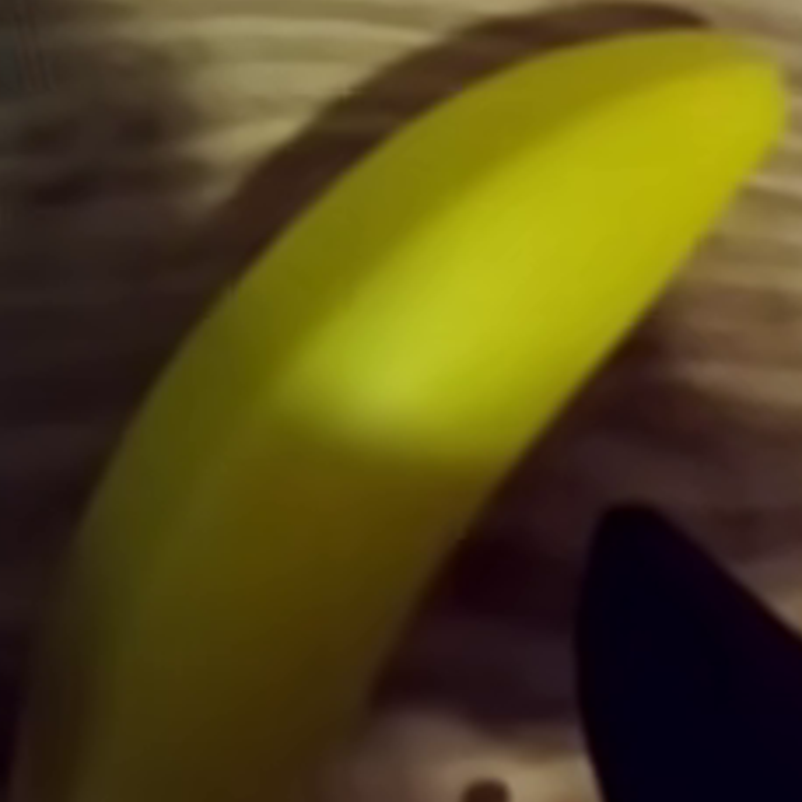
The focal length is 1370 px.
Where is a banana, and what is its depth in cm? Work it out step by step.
Pixel: (372, 376)
Opposite edges: (194, 336), (473, 512)
Span in pixels = √((473 - 194)² + (512 - 336)²) = 330 px
Actual span ≈ 2.9 cm
Depth = focal length · actual span / span in pixels = 1370 · 2.9 / 330 = 12.0 cm
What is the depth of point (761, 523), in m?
0.155
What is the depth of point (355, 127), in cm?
14.3
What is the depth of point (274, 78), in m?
0.141
